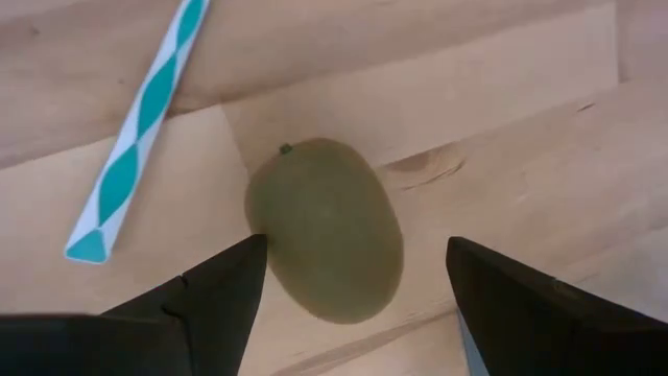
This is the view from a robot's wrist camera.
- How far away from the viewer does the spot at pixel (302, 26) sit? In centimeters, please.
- Somewhere near 13.2 cm.
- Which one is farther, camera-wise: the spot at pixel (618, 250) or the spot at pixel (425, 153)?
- The spot at pixel (618, 250) is the farther one.
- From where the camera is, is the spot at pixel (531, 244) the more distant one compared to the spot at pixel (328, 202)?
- yes
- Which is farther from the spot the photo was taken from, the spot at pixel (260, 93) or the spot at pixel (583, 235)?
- The farther one is the spot at pixel (583, 235).
